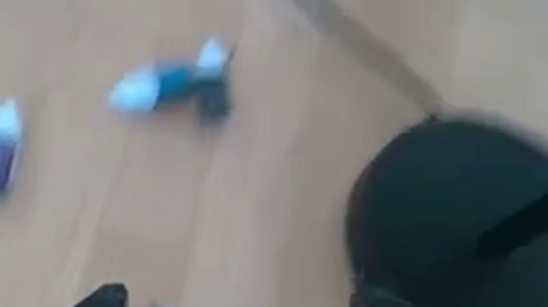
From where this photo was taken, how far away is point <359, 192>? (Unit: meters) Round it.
Point <359, 192> is at a depth of 0.34 meters.

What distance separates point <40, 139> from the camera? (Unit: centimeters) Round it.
The z-distance from the camera to point <40, 139> is 32 centimeters.

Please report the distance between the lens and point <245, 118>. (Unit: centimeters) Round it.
Looking through the camera, point <245, 118> is about 36 centimeters away.

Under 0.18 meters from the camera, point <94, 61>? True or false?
false

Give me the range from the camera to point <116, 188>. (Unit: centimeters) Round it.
Looking through the camera, point <116, 188> is about 32 centimeters away.

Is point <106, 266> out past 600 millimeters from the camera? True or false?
false

